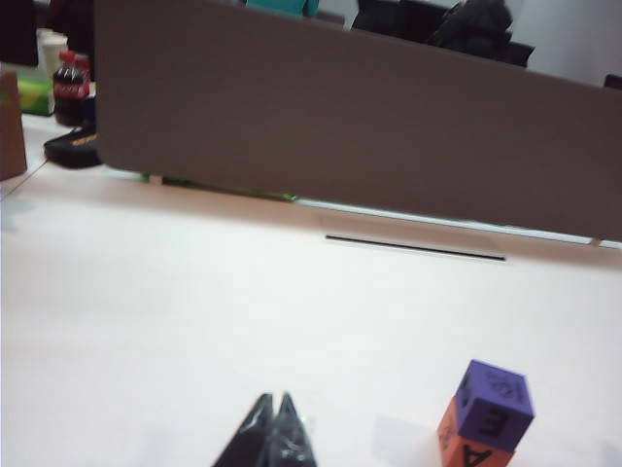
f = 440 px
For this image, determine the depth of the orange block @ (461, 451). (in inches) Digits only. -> 16.0
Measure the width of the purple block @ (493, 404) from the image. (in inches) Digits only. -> 2.7
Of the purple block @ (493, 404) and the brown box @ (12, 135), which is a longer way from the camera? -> brown box
